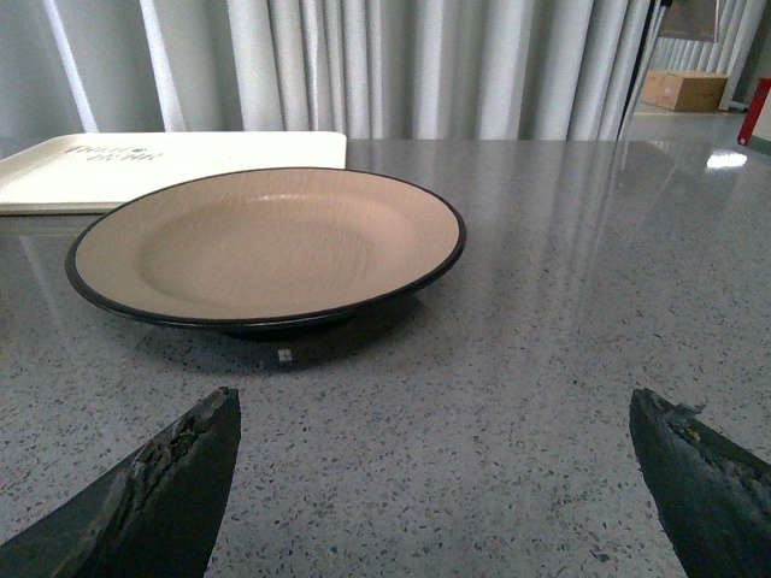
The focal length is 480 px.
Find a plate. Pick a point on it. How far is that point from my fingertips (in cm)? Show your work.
Where the fingertips would meet: at (423, 402), depth ≈ 10.0 cm
Plate: at (269, 247), depth ≈ 32.6 cm
Forward = object depth - fingertip depth = 32.6 - 10.0 = 22.6 cm
Right of the fingertips ≈ -8.7 cm
Down from the fingertips ≈ -5.5 cm
Total distance = √(forward² + right² + down²) = √(22.6² + (-8.7)² + (-5.5)²) = 24.8 cm
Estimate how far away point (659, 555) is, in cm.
16.4
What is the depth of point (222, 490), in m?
0.092
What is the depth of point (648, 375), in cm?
24.7
